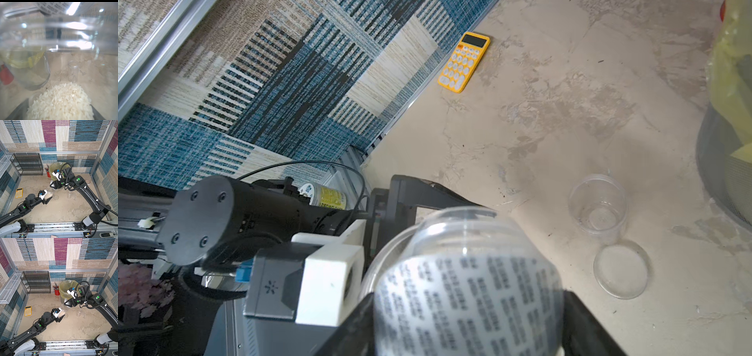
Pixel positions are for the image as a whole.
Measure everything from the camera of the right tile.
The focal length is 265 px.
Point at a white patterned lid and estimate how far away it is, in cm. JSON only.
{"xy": [466, 334], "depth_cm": 7.4}
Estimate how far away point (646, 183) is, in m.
0.385
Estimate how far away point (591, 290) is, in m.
0.374
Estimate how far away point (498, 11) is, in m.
0.650
